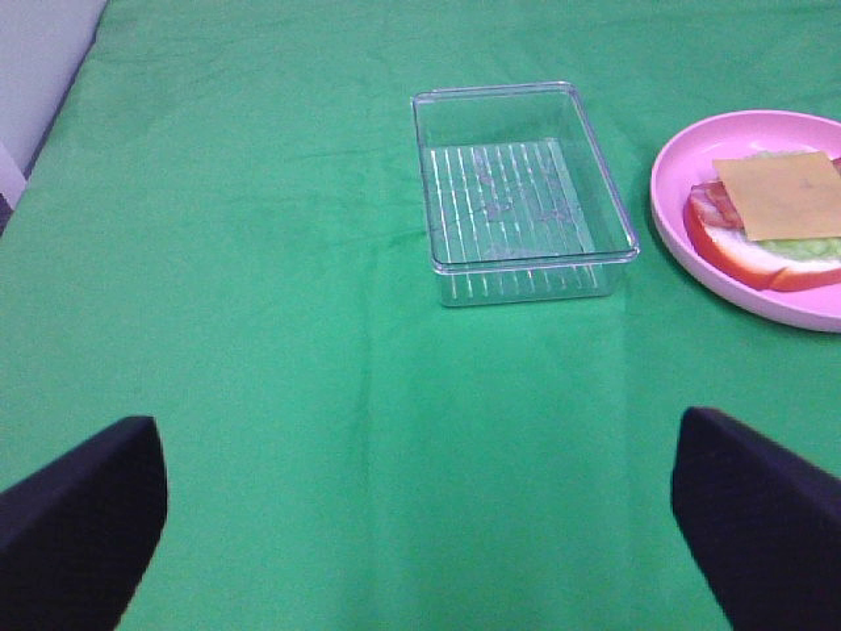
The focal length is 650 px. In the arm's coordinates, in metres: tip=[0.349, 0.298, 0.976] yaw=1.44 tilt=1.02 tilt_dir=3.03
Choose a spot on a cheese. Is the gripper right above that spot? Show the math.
Cheese: pixel (783, 196)
Where the gripper would land: below the image
Gap right in the image ≈ 0.262 m
Gap up in the image ≈ 0.289 m
Image right, in the arm's axes = (cos(yaw), sin(yaw)) = (cos(1.44), sin(1.44)) = (0.130, 0.991)
Image up, in the arm's axes = (-sin(yaw), cos(yaw)) = (-0.991, 0.130)
Move = gap right × image right + gap up × image up = 0.262 × (0.130, 0.991) + 0.289 × (-0.991, 0.130) = (-0.252, 0.297) m
Goal = tip + move = (0.349, 0.298) + (-0.252, 0.297) = (0.097, 0.595) m
Distance to move = √((-0.252)² + 0.297²) = 0.390 m
Lined up (within 0.02 m)? 0.390 ≥ 0.02, so no
